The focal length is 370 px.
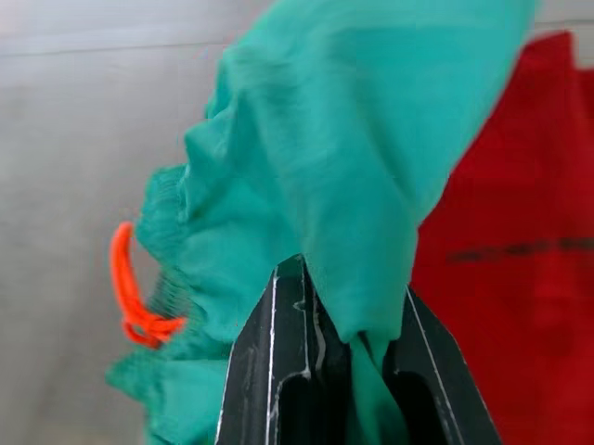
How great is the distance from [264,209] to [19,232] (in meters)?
0.266

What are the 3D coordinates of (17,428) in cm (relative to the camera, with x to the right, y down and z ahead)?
(-19.0, 14.1, 24.6)

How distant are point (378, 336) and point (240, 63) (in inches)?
3.94

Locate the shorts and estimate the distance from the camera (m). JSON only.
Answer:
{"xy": [354, 139], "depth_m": 0.078}

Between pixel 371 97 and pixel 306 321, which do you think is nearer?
pixel 306 321

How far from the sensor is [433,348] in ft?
0.201

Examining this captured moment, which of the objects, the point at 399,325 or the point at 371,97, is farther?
the point at 371,97

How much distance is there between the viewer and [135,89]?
28.8cm

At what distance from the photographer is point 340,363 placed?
6.0 cm

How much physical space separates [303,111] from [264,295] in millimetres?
48

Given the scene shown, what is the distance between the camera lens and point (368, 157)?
75 millimetres

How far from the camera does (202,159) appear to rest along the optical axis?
5.12 inches

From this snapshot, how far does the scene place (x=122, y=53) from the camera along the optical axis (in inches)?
11.96

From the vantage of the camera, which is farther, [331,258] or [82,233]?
[82,233]

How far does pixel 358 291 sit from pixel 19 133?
14.54 inches

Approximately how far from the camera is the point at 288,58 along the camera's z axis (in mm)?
115

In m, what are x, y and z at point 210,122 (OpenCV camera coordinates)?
(-0.031, -0.036, 0.133)

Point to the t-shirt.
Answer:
[521, 232]

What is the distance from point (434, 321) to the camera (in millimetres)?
65
